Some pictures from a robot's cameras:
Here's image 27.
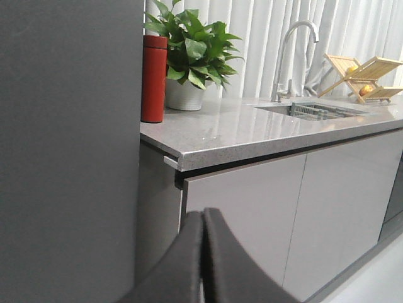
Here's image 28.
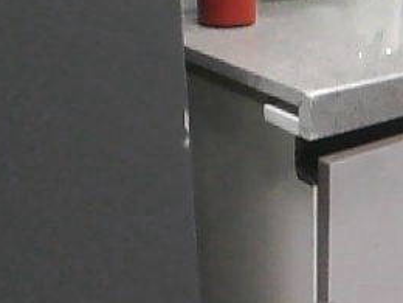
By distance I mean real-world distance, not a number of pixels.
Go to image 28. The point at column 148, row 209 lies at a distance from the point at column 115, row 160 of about 4.2 cm.
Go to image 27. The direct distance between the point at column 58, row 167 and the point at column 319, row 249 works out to 113.6 cm.
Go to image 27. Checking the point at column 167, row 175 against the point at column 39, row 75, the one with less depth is the point at column 39, row 75.
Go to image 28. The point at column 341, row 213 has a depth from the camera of 68.7 cm.
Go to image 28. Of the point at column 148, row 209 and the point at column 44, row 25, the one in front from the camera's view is the point at column 44, row 25.
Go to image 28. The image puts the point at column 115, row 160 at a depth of 48.1 cm.
